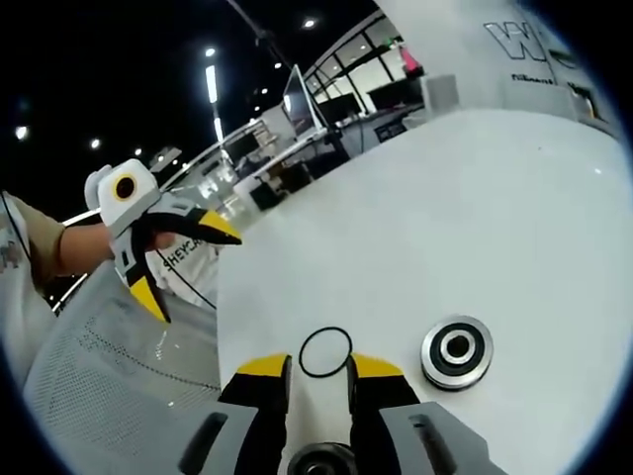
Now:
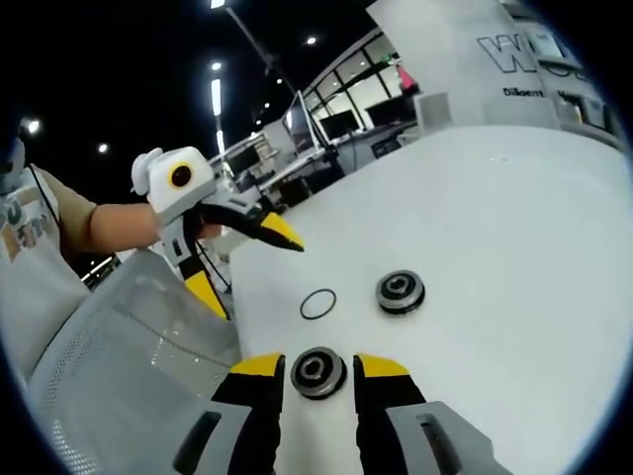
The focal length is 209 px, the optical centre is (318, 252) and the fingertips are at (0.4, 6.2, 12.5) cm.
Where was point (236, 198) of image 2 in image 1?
[180, 202]
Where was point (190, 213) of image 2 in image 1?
[138, 223]
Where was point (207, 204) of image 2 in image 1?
[152, 213]
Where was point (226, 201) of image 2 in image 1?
[169, 207]
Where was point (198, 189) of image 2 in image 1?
[142, 199]
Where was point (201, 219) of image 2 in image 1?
[152, 228]
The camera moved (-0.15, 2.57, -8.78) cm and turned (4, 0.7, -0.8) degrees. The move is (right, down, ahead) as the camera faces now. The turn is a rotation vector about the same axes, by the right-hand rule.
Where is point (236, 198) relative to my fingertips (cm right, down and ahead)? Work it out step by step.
Match in image 1: (180, 202)
Lens distortion: too large to triangulate
Depth by eye ≈ 21.2 cm
Right of the camera ≈ -9.0 cm
Down from the camera ≈ -5.9 cm
From the fingertips = (right, down, depth) − fingertips = (-9.0, -5.9, 21.2) − (0.4, 6.2, 12.5) = (-9.4, -12.1, 8.7) cm
If I closed now, would that point be between the fingertips? no
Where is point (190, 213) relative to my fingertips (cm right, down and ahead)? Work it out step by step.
Match in image 1: (138, 223)
Lens distortion: too large to triangulate
Depth by eye ≈ 20.2 cm
Right of the camera ≈ -14.5 cm
Down from the camera ≈ -4.4 cm
From the fingertips = (right, down, depth) − fingertips = (-14.5, -4.4, 20.2) − (0.4, 6.2, 12.5) = (-14.9, -10.6, 7.7) cm
If I closed now, would that point be between the fingertips? no
